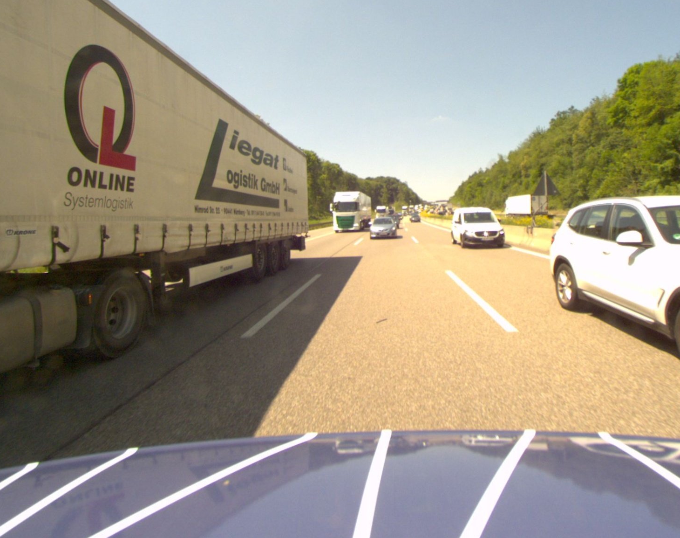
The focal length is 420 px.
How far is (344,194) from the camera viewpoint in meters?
41.7

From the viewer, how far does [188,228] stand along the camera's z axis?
6746mm

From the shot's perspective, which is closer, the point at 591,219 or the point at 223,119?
the point at 591,219

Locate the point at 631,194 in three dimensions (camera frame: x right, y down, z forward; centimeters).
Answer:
(4189, -1051, 5577)

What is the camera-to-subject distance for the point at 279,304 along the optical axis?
869 centimetres

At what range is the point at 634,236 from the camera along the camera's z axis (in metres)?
6.18

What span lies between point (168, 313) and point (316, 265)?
6941 mm

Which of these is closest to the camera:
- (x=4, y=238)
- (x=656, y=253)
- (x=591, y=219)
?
(x=4, y=238)

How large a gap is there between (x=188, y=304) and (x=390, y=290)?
4181 mm

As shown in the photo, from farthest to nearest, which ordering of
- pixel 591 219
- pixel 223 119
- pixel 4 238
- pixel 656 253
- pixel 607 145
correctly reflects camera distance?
pixel 607 145 → pixel 223 119 → pixel 591 219 → pixel 656 253 → pixel 4 238

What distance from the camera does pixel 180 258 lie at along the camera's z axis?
6.62m

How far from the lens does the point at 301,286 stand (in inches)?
424

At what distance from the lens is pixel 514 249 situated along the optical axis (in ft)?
56.7

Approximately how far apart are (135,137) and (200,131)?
1922 millimetres

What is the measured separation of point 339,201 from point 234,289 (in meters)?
30.5

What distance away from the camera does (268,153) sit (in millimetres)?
10975

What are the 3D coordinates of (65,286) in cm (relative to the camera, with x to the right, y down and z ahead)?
(-332, 16, 566)

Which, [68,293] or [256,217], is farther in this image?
[256,217]

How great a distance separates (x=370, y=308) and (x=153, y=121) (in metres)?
4.53

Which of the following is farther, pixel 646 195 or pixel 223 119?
pixel 646 195

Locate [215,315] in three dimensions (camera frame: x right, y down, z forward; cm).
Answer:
(-215, 78, 794)

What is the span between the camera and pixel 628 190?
177ft

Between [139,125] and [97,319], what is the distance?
239cm
